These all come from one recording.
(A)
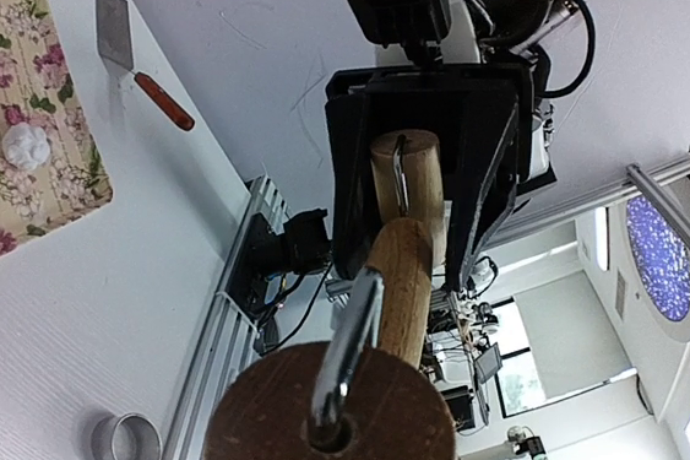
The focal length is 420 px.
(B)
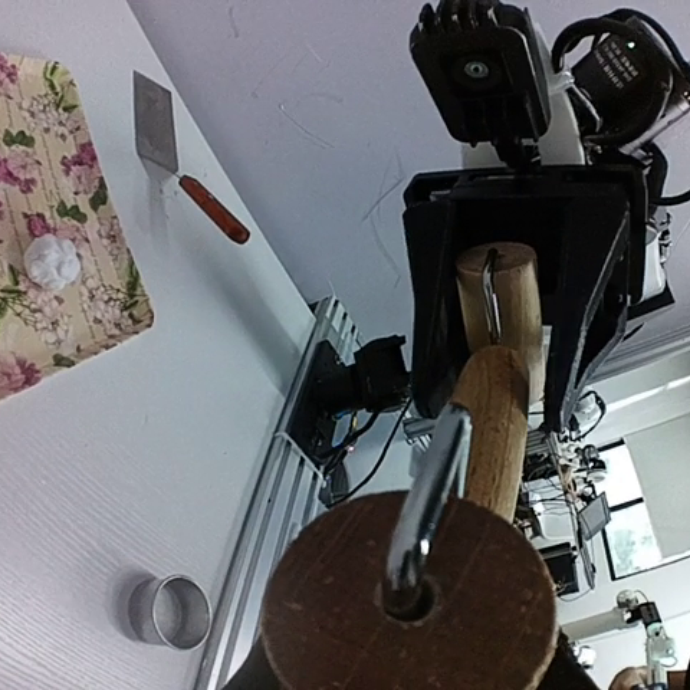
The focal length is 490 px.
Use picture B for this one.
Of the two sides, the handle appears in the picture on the left.
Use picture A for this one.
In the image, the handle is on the left.
